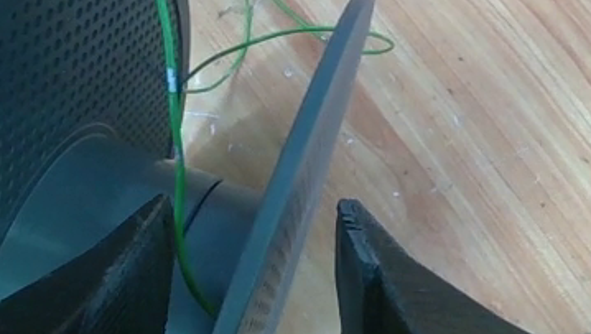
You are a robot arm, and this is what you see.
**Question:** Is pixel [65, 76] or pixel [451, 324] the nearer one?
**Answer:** pixel [451, 324]

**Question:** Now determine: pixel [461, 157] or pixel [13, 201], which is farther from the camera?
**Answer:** pixel [461, 157]

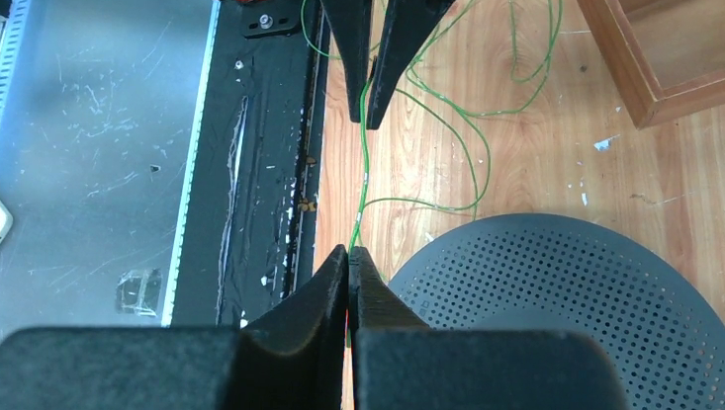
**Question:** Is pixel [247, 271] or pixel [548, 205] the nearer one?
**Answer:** pixel [548, 205]

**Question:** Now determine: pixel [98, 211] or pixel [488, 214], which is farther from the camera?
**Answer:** pixel [98, 211]

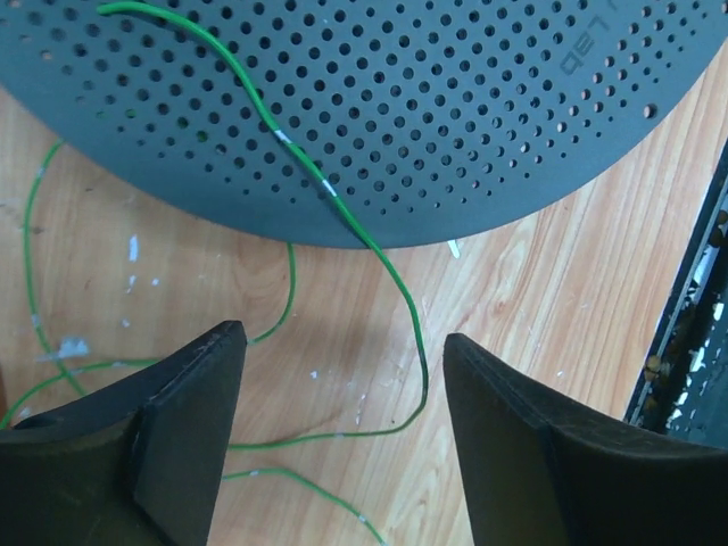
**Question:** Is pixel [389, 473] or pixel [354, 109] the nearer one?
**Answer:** pixel [354, 109]

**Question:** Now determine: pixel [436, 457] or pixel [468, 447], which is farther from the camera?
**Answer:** pixel [436, 457]

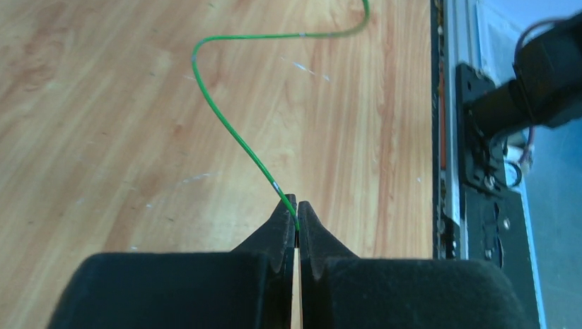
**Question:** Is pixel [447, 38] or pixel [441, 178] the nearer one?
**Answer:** pixel [441, 178]

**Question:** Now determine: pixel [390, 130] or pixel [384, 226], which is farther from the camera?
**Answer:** pixel [390, 130]

